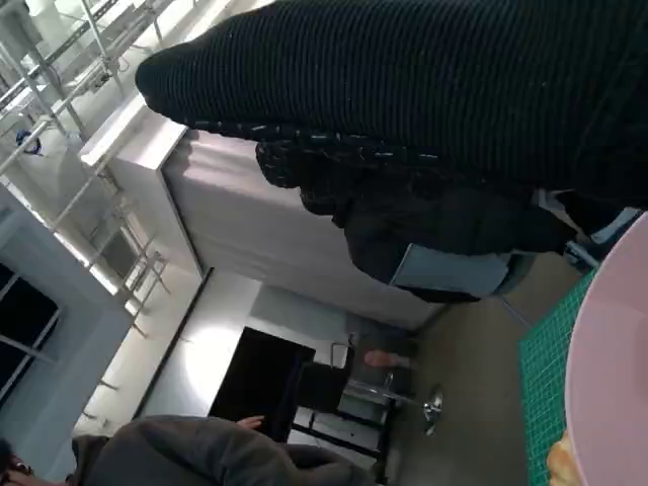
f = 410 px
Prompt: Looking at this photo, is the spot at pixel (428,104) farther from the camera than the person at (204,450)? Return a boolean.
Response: false

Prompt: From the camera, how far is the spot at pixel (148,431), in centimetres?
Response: 74.9 centimetres

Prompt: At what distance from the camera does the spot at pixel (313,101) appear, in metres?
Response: 0.063 metres

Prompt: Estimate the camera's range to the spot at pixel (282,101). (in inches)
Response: 2.6 inches

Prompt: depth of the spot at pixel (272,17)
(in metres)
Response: 0.065 metres

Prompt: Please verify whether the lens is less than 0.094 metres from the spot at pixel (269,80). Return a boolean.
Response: true

